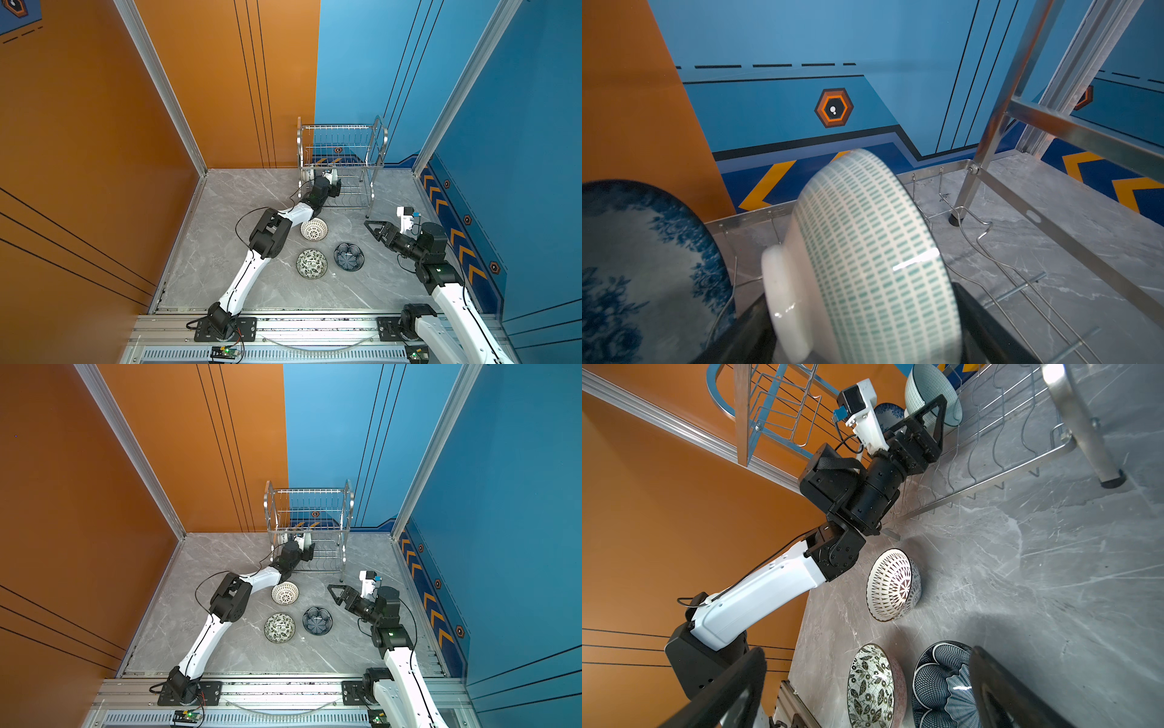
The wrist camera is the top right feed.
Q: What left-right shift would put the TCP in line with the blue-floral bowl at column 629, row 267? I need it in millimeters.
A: Left by 127 millimeters
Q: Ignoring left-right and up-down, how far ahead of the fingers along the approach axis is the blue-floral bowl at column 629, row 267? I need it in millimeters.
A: 15 millimeters
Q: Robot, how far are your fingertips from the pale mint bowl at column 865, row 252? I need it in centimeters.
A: 4.4 centimeters
